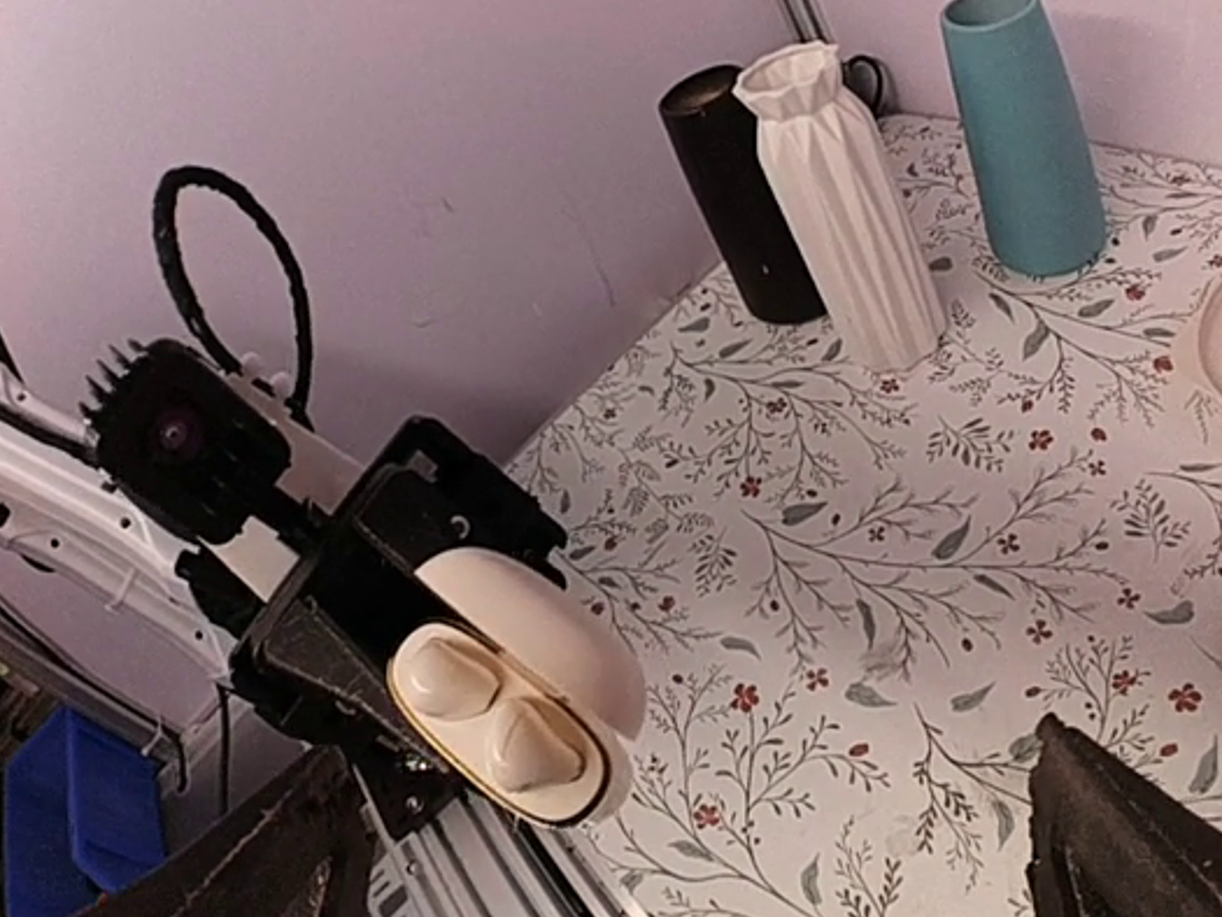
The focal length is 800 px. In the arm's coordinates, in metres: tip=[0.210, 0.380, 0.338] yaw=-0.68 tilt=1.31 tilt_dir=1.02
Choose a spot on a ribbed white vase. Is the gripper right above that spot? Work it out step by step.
Ribbed white vase: pixel (825, 159)
Going straight down, the gripper lands: below the picture
Error right in the picture ≈ 0.031 m
Error up in the picture ≈ 0.403 m
Picture right, in the arm's axes = (cos(yaw), sin(yaw)) = (cos(-0.68), sin(-0.68)) = (0.778, -0.629)
Picture up, in the arm's axes = (-sin(yaw), cos(yaw)) = (0.629, 0.778)
Move = error right × picture right + error up × picture up = 0.031 × (0.778, -0.629) + 0.403 × (0.629, 0.778) = (0.278, 0.294) m
Target = tip + move = (0.210, 0.380) + (0.278, 0.294) = (0.488, 0.674) m
Distance to move = √(0.278² + 0.294²) = 0.405 m
Lined up (within 0.02 m)? 0.405 ≥ 0.02, so no
